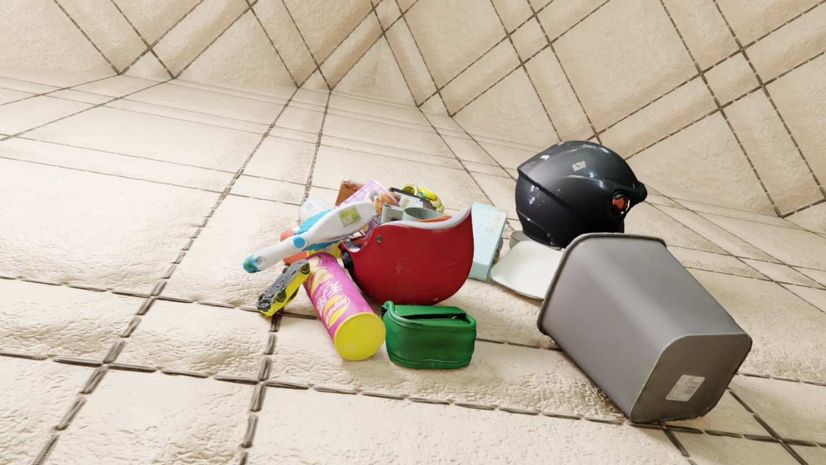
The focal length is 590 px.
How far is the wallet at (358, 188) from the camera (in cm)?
128.2
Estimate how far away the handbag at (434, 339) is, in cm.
85.1
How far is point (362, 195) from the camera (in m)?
1.143
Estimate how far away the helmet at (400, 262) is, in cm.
96.3
